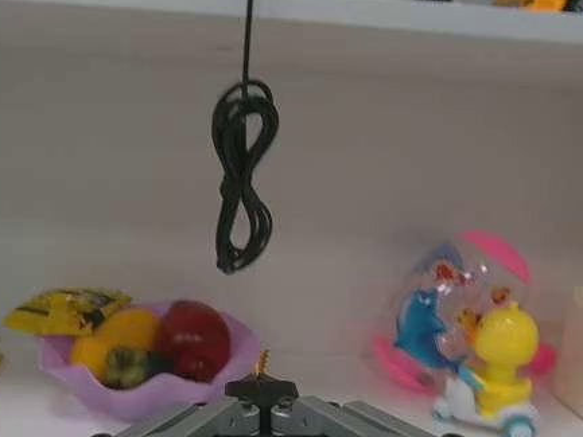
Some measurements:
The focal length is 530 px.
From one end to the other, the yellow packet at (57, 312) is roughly 0.100 m.
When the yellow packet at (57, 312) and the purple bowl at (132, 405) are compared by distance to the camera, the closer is the purple bowl.
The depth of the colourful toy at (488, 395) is 0.473 m.
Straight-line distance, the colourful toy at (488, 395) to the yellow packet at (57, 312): 0.416 m.
